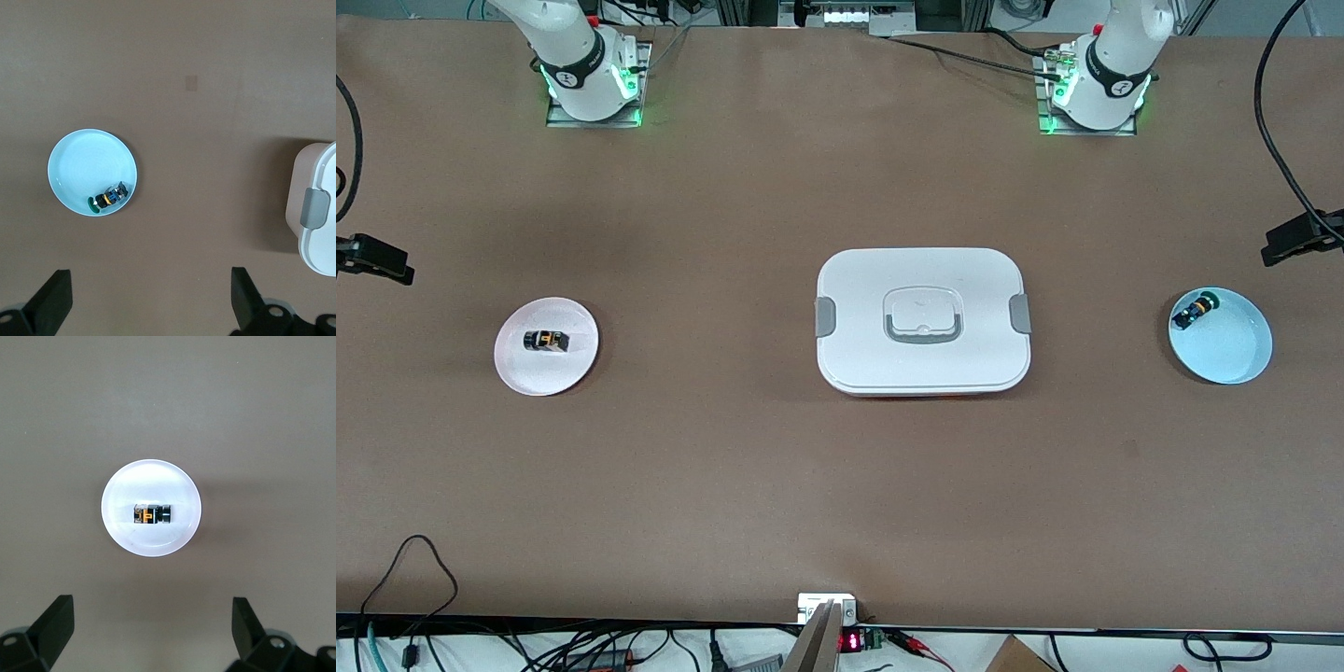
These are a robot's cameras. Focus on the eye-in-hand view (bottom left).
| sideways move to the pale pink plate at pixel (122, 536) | 8.5 centimeters to the left |
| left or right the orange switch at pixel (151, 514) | left |
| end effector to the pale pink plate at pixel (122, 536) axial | 36.1 centimeters |
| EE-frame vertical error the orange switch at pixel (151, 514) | 0.5 centimeters up |
